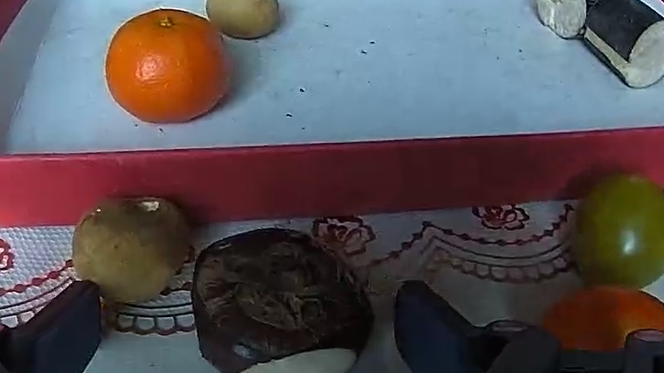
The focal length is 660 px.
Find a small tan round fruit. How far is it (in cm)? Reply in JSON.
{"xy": [242, 6], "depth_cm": 27.0}
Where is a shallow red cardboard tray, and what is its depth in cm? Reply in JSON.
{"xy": [280, 180], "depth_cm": 18.3}
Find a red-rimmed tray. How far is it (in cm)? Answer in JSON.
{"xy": [411, 81], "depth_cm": 25.7}
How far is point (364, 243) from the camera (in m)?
0.188
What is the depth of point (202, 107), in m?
0.225
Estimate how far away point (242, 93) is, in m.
0.248
